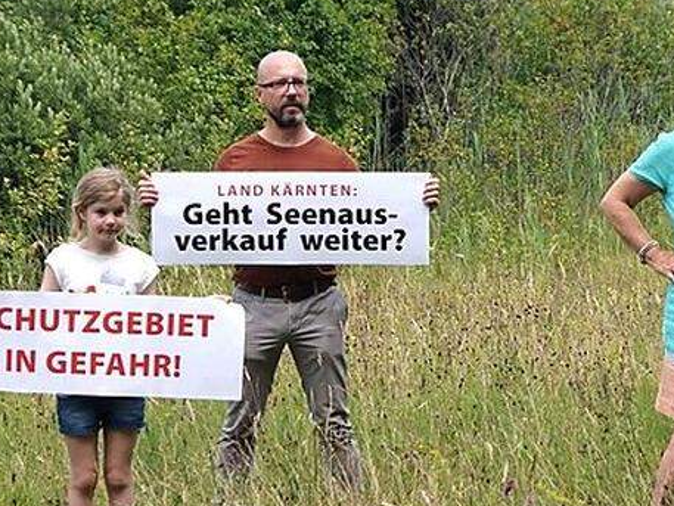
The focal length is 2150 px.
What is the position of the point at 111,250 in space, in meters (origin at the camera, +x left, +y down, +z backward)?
(0.80, -0.01, -7.70)

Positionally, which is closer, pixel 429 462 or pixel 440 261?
pixel 429 462

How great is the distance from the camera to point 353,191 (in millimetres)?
8054

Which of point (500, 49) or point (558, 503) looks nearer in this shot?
point (558, 503)

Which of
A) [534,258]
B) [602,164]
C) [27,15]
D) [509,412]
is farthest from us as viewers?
[27,15]

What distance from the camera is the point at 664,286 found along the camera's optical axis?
1249cm

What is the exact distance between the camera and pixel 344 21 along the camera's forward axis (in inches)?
1113

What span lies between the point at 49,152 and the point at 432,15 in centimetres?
1496

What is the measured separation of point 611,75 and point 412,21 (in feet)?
24.7

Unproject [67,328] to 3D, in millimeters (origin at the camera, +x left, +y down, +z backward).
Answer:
(936, 261, -7544)

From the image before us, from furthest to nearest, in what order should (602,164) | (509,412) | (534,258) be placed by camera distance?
(602,164) → (534,258) → (509,412)

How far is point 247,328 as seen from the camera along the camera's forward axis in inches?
312

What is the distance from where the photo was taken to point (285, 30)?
27.4 m

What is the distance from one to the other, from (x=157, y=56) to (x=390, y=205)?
17.5 m

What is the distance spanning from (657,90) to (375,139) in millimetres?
4703

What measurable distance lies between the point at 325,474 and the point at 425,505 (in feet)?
2.28

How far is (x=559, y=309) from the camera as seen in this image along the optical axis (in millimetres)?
11652

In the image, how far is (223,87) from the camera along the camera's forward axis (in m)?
24.8

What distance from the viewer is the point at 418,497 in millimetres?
7574

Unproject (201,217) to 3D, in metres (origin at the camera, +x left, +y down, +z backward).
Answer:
(0.51, -0.13, -8.12)

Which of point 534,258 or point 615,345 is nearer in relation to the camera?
point 615,345

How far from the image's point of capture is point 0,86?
1848cm

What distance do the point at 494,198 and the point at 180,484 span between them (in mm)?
9941
